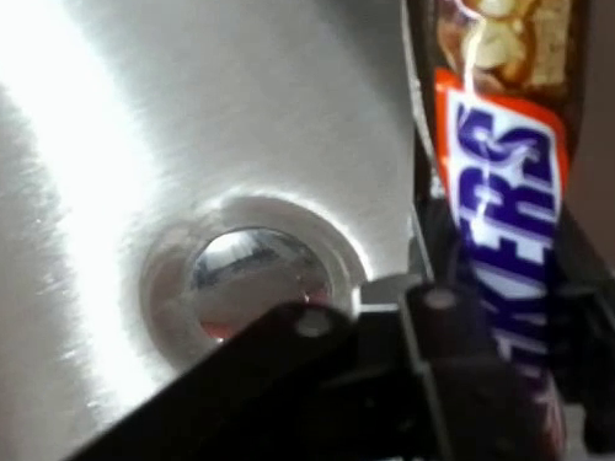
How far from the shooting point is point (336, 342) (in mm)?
117

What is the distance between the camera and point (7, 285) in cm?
27.0

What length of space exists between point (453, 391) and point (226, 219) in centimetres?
16.5

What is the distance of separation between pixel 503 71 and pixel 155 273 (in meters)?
0.153

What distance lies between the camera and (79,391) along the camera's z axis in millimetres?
285

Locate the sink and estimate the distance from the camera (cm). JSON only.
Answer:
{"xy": [36, 59], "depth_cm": 24.0}

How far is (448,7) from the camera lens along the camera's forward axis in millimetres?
138

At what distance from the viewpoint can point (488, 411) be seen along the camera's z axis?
0.306ft

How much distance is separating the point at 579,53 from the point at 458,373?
0.062 m

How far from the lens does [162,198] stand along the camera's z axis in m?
0.255

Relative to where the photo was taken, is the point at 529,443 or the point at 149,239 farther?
the point at 149,239

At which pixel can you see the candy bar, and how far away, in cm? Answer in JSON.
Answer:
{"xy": [502, 122], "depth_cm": 13.9}

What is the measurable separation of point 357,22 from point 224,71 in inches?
1.50

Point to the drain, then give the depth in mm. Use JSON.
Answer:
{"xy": [258, 282], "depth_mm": 264}

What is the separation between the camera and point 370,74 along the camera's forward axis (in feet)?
0.767

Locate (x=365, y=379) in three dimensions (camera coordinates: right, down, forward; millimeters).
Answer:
(8, 19, 119)

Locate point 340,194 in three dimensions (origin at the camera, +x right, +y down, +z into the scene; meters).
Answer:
(0.009, -0.010, 0.250)

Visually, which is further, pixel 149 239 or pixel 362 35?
pixel 149 239

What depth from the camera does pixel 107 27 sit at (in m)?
0.235
